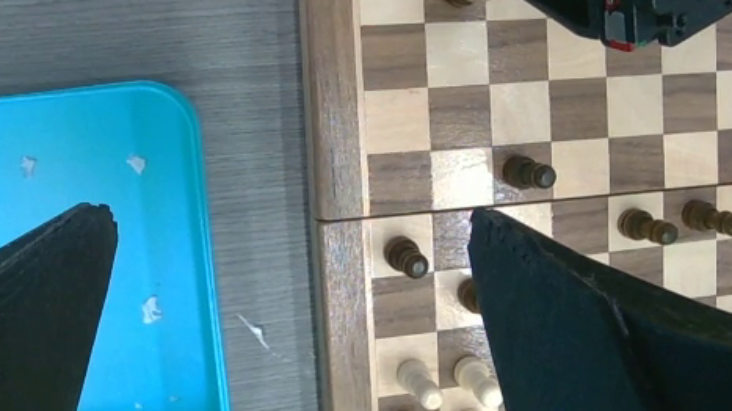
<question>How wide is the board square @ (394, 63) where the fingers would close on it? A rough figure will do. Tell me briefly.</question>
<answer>It measures about 29 millimetres.</answer>
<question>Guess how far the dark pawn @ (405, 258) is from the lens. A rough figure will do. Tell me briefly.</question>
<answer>269 millimetres or so.</answer>
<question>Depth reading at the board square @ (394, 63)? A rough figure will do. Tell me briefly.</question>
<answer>Around 282 millimetres.</answer>
